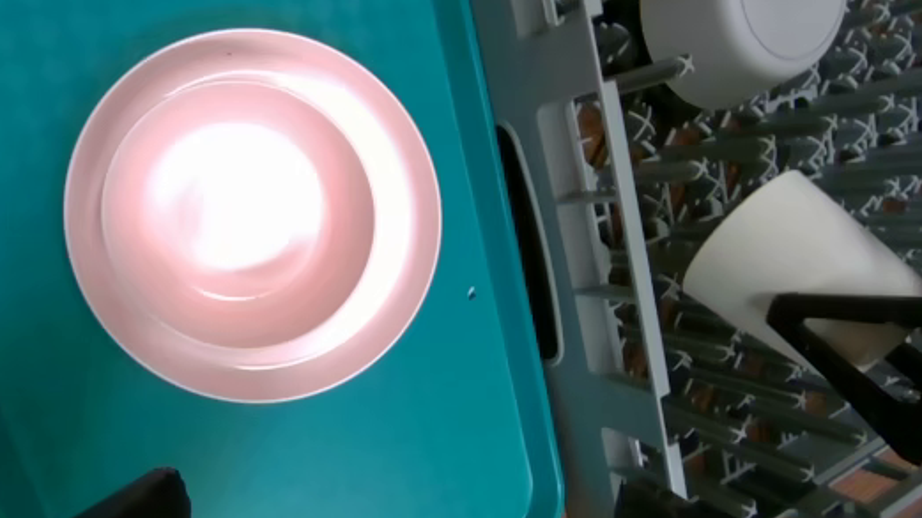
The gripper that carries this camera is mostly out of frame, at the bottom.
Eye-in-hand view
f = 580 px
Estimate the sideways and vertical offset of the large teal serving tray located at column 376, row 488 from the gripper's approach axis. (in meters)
Left 0.016 m; down 0.190 m.
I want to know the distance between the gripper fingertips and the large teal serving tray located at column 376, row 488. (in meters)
0.271 m.
